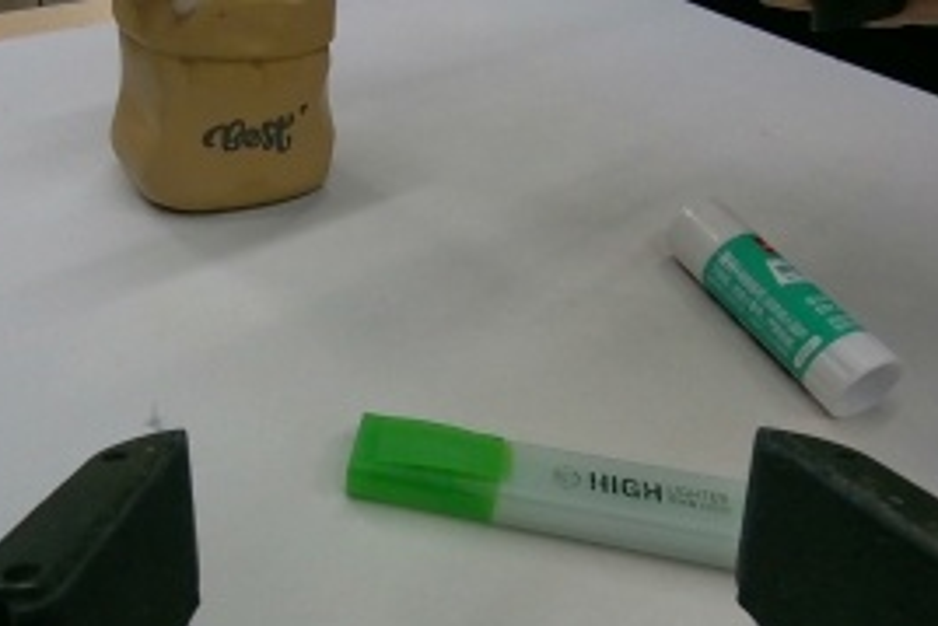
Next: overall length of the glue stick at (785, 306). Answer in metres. Around 0.10 m long.
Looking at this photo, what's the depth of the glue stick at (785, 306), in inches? 10 in from the camera.
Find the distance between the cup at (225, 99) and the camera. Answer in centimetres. Maybe 26 cm.
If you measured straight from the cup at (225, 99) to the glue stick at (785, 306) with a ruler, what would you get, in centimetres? Straight line: 20 cm.
